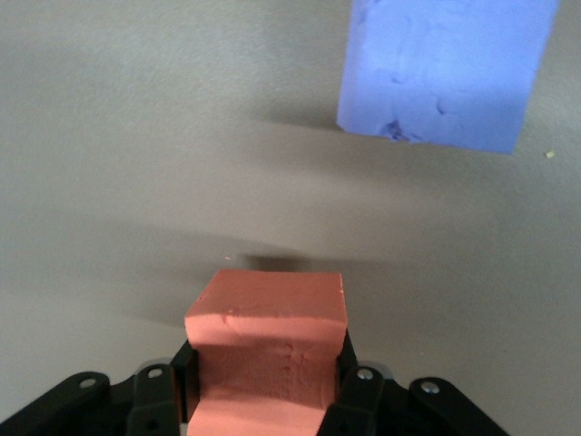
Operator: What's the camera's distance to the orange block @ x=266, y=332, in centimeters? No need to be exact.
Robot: 13 centimeters
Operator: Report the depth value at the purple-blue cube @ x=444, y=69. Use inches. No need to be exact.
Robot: 5 inches
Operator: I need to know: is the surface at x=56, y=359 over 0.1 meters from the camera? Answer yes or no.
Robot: yes
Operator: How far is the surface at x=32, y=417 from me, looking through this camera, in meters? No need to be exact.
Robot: 0.09 meters
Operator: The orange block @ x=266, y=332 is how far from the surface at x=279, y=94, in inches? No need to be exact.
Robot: 5 inches
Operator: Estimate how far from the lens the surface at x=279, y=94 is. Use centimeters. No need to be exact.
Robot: 18 centimeters
